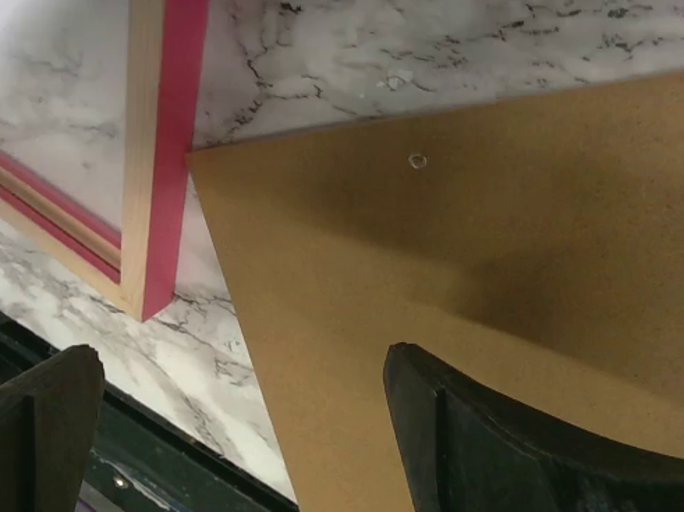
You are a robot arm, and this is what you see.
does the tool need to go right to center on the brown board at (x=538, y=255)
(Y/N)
Y
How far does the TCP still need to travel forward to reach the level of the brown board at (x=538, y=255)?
about 1.6 cm
